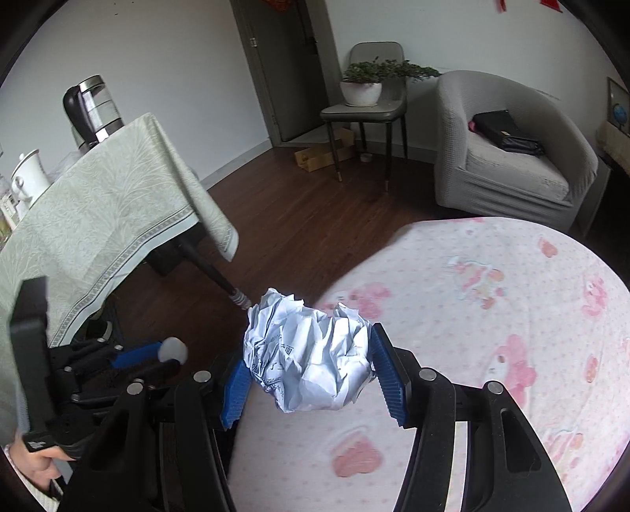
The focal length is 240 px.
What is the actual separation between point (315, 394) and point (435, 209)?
3.814 feet

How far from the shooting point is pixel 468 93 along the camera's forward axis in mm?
766

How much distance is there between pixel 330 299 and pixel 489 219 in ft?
0.686

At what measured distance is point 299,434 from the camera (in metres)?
0.130

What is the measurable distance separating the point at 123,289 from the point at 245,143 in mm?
1556

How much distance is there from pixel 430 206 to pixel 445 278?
1037 millimetres

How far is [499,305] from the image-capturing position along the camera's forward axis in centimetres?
15.8

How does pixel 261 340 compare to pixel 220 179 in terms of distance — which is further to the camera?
pixel 220 179

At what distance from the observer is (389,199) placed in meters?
1.160

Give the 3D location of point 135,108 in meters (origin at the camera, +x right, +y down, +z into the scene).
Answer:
(-1.212, -1.064, 1.027)

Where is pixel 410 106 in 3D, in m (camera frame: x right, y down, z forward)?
(0.580, -0.961, 1.145)

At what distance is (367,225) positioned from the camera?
1.056m

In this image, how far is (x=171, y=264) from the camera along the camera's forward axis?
112.6cm

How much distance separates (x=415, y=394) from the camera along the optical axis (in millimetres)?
67

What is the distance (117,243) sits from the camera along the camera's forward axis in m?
0.397

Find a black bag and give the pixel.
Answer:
[506,132]

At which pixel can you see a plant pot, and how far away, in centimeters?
(361,91), 98.7 centimeters

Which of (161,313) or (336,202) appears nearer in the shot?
(161,313)

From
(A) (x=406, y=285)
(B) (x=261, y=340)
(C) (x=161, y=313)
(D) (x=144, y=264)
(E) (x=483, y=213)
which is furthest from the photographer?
(D) (x=144, y=264)
